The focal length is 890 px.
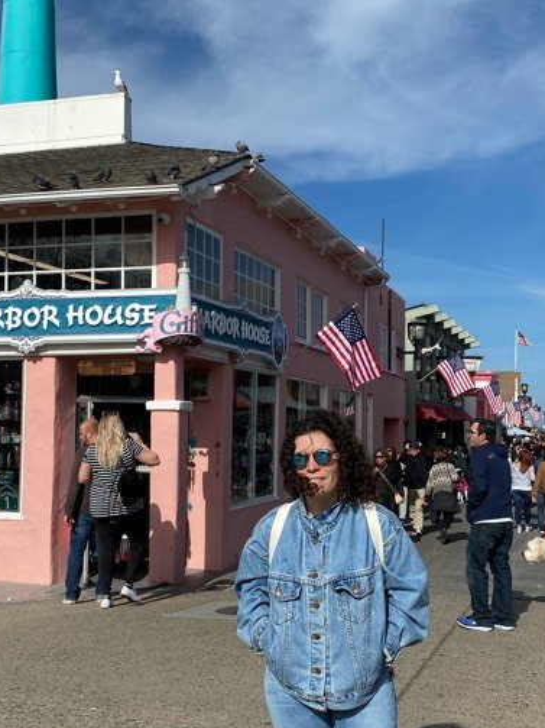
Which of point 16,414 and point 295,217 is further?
point 295,217

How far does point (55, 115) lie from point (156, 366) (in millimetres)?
5917

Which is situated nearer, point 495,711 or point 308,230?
point 495,711

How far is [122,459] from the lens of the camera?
8600 millimetres

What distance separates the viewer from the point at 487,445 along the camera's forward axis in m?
7.68

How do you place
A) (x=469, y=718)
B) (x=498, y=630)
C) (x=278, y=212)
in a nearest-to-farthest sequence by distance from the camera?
(x=469, y=718)
(x=498, y=630)
(x=278, y=212)

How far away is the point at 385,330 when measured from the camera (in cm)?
2232

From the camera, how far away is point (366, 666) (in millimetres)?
2698

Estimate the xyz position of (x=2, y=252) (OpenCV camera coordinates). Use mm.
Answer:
(-3324, -1364, 11110)

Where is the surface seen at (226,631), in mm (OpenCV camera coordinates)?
(-389, 2255, 7448)

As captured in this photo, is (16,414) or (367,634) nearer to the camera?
(367,634)

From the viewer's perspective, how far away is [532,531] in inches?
637

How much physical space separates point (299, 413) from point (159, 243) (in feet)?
17.7

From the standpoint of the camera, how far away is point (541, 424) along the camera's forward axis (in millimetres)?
79278

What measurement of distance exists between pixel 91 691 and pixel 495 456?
3803 millimetres

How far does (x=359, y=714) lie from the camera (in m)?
2.73

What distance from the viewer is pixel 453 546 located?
14.1 metres

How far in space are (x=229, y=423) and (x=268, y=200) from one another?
3773 millimetres

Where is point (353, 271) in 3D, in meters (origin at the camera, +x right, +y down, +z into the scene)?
(1.72, -1.96, 18.97)

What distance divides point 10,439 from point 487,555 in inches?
238

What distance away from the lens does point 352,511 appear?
2.86 metres

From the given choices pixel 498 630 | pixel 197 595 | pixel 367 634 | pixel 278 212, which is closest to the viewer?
pixel 367 634

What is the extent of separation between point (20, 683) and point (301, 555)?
12.2 ft
